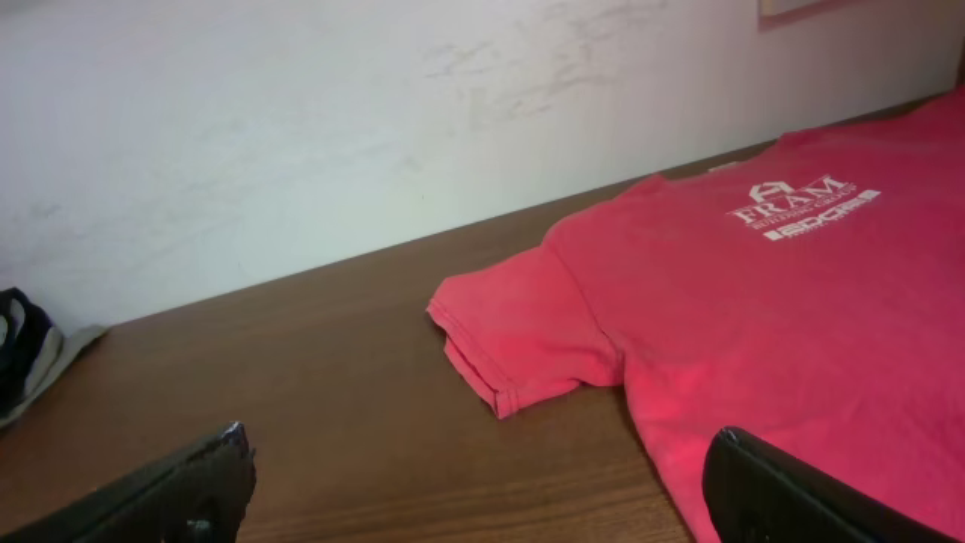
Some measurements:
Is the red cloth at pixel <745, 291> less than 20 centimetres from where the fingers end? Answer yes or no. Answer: no
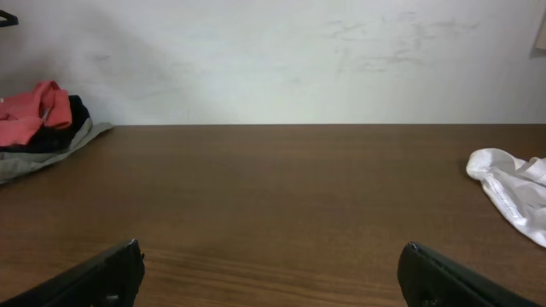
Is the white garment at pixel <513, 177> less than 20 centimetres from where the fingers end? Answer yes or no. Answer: no
